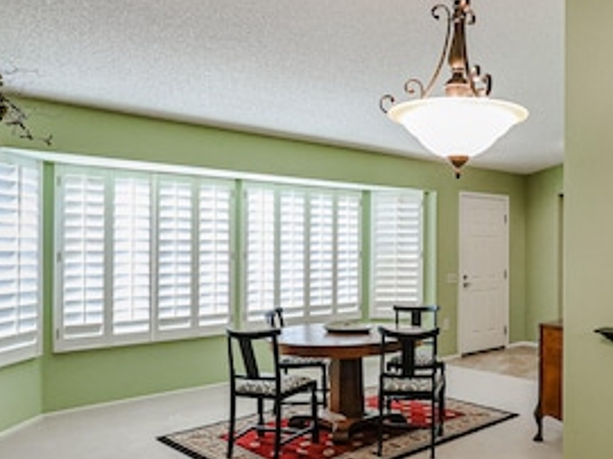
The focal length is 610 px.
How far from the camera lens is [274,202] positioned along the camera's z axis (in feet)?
21.5

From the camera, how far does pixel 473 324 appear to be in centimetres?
765

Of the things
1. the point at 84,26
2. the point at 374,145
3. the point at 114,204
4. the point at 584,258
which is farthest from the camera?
the point at 374,145

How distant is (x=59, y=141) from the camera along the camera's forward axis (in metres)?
5.12

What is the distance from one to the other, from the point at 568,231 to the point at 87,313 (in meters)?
3.99

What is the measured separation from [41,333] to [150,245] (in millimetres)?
1115

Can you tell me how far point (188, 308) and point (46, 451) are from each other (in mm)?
1839

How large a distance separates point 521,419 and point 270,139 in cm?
352

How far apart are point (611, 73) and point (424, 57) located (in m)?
1.45

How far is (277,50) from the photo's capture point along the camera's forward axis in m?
4.19

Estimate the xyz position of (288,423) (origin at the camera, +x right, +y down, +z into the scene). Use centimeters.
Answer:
(-10, 146, 462)

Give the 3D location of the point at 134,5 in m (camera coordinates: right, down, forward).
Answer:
(-0.90, -1.23, 3.63)

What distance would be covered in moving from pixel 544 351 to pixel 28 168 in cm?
408

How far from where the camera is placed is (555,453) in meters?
3.78

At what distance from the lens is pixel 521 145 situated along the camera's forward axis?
21.9ft

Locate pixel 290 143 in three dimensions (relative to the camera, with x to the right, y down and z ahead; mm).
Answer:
(-105, -861, 6334)

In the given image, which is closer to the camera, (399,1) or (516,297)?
(399,1)

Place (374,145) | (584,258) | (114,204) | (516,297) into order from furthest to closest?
(516,297) → (374,145) → (114,204) → (584,258)

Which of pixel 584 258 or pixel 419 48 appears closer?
pixel 584 258

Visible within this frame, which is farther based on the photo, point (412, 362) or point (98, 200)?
point (98, 200)

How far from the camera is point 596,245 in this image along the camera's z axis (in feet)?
10.4

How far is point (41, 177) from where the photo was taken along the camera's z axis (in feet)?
17.6

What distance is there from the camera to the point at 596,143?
3.18 meters
